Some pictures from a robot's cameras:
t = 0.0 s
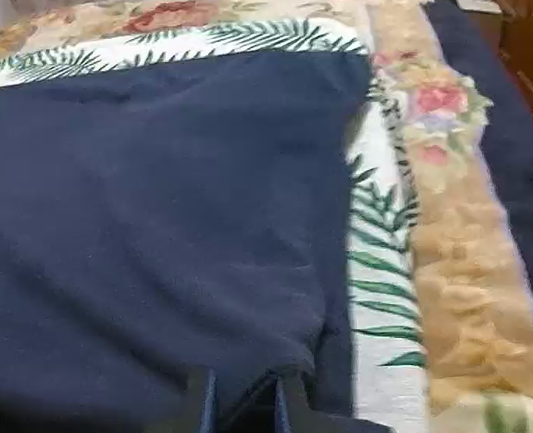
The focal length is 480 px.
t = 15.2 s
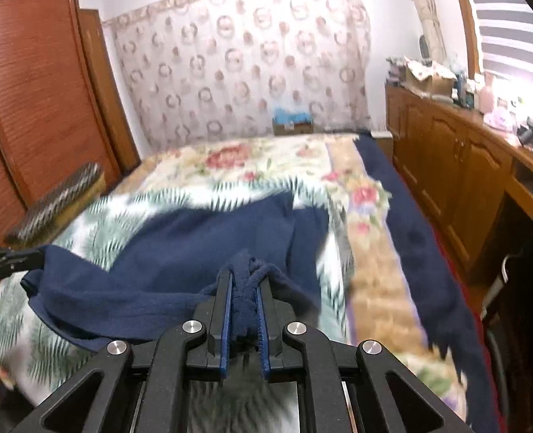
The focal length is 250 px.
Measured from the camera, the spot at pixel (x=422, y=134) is 1362 mm away.
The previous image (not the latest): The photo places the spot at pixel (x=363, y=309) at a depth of 191 mm.
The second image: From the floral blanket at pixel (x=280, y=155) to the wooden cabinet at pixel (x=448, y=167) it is 983 mm.
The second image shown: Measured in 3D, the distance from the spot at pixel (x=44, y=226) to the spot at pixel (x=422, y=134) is 1922 mm.
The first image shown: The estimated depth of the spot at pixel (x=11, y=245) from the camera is 218 mm.
